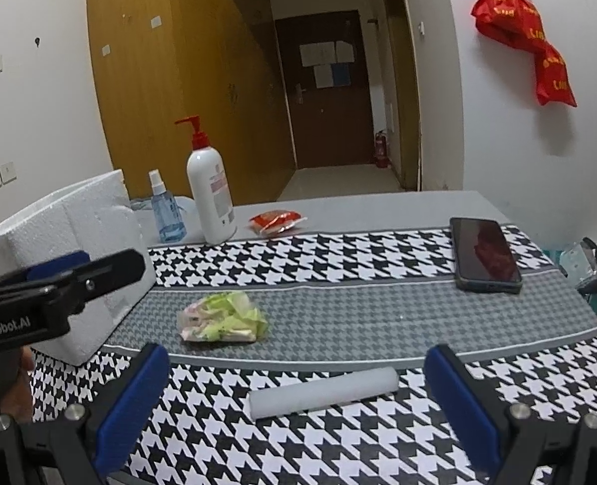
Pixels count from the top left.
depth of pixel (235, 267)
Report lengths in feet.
1.3 feet
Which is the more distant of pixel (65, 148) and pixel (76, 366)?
Pixel (65, 148)
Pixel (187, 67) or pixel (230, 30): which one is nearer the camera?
Pixel (187, 67)
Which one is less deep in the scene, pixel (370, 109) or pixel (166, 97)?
Pixel (166, 97)
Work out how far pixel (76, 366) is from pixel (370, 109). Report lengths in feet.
12.8 feet
